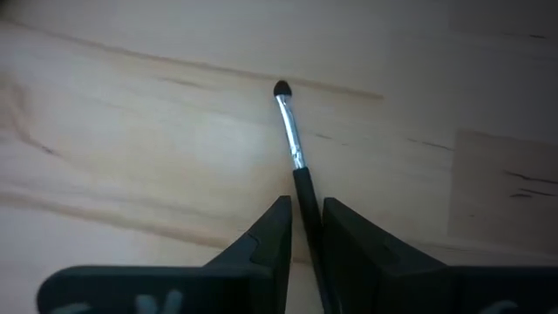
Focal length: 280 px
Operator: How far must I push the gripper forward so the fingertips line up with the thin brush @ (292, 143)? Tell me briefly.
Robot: 0.007 m more.
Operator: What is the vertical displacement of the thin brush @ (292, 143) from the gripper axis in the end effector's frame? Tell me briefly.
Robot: Around 0.023 m up, I think.
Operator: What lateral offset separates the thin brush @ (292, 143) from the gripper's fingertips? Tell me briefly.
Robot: About 0.006 m to the left.
